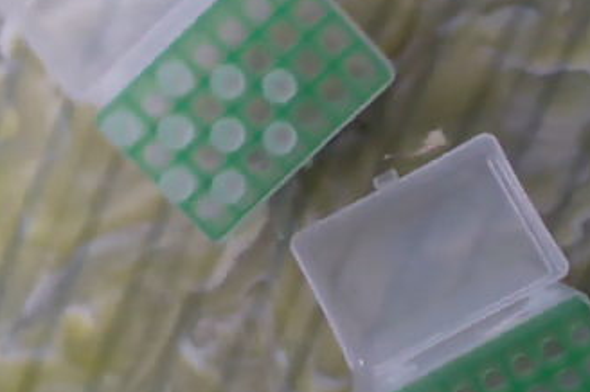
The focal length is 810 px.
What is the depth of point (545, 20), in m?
0.522
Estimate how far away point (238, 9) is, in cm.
38.2
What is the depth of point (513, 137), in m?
0.530
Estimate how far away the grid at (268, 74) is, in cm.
38.3
